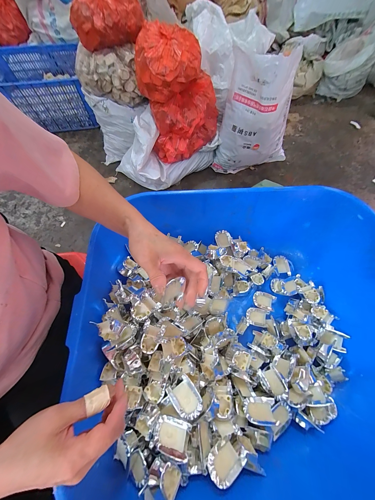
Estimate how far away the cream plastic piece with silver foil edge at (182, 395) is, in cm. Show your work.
Endpoints: (177, 384), (197, 417)
Actual size ≈ 5.8 cm
Size in the image = √((197 - 177)² + (417 - 384)²) = 39 px
Focal length ≈ 180 px
Distance from the camera = focal length × actual size / size in the image = 180 × 5.8 / 39 = 26.8 cm
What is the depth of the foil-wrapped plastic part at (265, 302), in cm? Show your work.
Endpoints: (252, 297), (272, 303)
Actual size ≈ 5.1 cm
Size in the image = √((272 - 252)² + (303 - 297)²) = 21 px
Distance from the camera = focal length × actual size / size in the image = 180 × 5.1 / 21 = 43.7 cm
